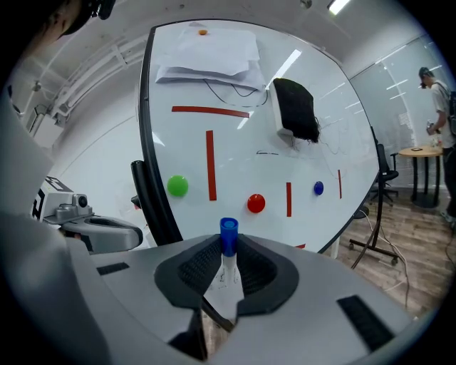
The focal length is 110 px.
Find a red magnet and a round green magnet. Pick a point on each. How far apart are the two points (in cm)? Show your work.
Red magnet: at (255, 203), depth ~ 16.2 cm
Round green magnet: at (178, 184), depth ~ 13.8 cm
Gap across the image ~ 11.4 cm
Depth gap = 16.2 - 13.8 = 2.4 cm
Straight-line distance = sqrt(gap across the image**2 + depth gap**2) = sqrt(11.4**2 + 2.4**2) = 11.6 cm
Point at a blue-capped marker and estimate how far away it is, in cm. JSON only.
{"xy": [229, 224], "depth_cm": 10.2}
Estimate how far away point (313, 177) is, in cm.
19.5
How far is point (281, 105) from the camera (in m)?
0.150
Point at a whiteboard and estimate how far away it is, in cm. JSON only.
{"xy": [260, 171], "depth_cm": 17.1}
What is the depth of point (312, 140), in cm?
15.2
